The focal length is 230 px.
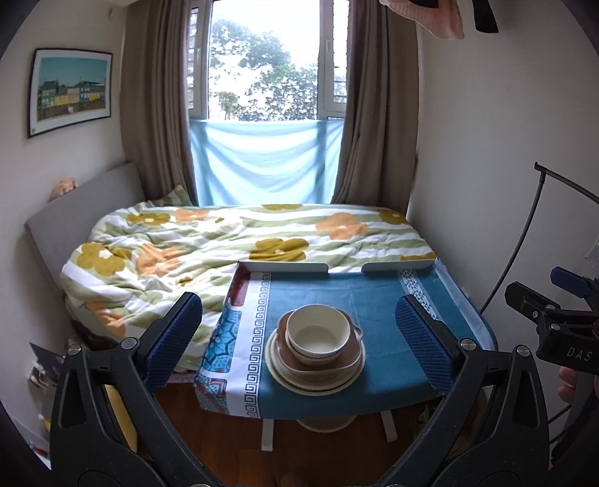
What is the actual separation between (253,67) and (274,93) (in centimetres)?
27.0

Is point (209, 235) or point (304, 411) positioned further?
point (209, 235)

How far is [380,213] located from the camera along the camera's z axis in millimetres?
1448

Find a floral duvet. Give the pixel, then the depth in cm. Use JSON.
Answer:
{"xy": [210, 244], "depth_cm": 113.9}

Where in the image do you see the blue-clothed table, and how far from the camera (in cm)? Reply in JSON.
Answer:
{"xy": [374, 300], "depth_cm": 58.1}

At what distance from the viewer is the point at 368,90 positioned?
127.7 centimetres

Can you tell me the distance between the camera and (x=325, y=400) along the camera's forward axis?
1.105ft

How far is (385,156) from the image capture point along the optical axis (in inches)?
60.31

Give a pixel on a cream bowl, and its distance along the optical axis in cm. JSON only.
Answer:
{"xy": [316, 333], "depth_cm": 42.1}

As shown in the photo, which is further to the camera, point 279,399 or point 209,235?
point 209,235

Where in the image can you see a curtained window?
(270, 71)

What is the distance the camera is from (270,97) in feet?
4.96

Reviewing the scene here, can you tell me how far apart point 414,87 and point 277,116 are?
1032mm

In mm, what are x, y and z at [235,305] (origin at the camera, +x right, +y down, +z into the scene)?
(-166, 193, 557)

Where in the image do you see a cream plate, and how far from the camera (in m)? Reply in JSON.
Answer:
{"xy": [309, 387], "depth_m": 0.329}

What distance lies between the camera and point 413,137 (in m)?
1.39

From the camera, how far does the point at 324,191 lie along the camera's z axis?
1.81 meters

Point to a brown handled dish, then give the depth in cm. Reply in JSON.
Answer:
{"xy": [334, 365], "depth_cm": 34.3}

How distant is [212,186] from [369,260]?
4.377 ft

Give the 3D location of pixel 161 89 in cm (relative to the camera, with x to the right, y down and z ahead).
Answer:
(-99.4, -100.8, 120.7)

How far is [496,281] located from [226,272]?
117.3cm

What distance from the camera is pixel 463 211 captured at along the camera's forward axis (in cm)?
96.6

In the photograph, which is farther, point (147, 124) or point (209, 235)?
point (147, 124)
